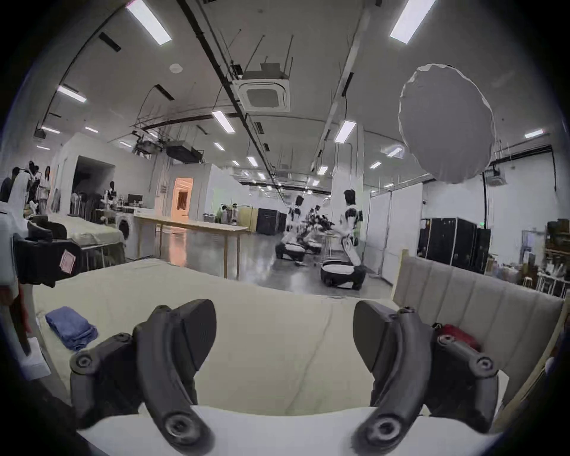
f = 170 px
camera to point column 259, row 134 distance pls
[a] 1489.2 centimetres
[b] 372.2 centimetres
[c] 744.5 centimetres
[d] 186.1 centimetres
c

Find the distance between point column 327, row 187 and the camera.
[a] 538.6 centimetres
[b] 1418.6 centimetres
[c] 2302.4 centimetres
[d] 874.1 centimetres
d

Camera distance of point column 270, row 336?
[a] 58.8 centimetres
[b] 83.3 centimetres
a

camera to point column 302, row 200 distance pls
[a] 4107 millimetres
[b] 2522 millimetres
a

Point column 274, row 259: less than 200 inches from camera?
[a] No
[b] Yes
b

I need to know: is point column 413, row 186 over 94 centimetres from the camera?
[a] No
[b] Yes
b

